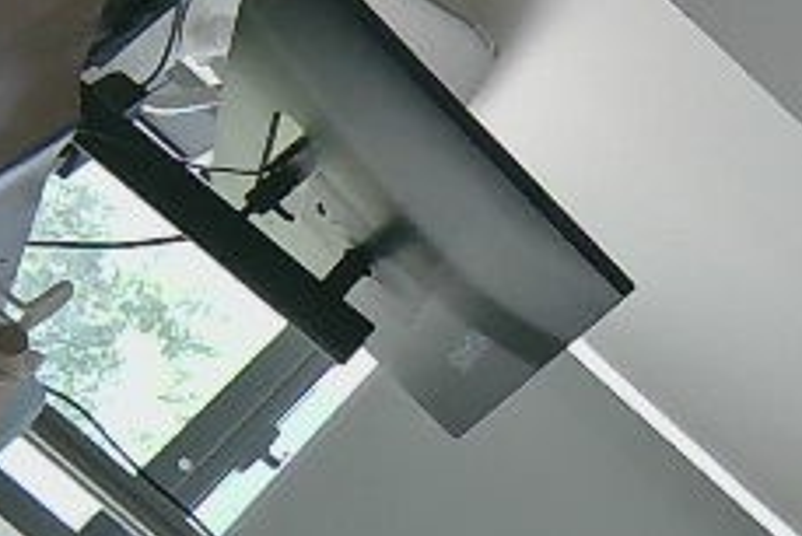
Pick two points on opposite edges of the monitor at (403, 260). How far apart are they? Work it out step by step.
True size ≈ 31.3 cm
Edge pixels: (226, 74), (520, 384)
Size in the image = √((520 − 226)² + (384 − 74)²) = 427 px
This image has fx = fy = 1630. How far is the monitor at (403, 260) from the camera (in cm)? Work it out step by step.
Depth = focal length × true size / size in the image = 1630 × 31.3 / 427 = 119.5 cm
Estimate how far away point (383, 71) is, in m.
1.014
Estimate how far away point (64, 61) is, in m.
0.972
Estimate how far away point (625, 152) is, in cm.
261.1
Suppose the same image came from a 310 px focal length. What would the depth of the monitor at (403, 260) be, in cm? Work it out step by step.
Depth = focal length × true size / size in the image = 310 × 31.3 / 427 = 22.7 cm
